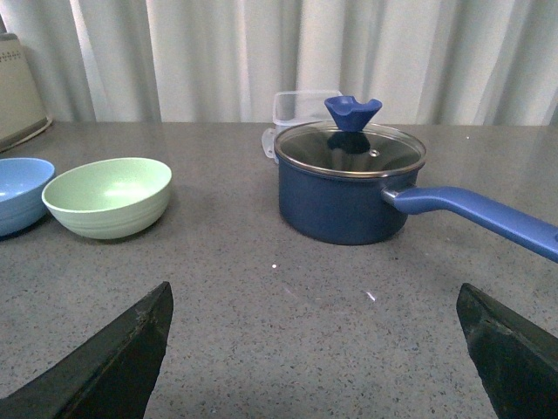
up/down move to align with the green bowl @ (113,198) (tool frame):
Down 0.137 m
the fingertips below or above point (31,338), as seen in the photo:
Above
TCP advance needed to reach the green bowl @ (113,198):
0.320 m
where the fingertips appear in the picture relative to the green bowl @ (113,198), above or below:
Below
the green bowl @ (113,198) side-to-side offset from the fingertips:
Left 0.224 m
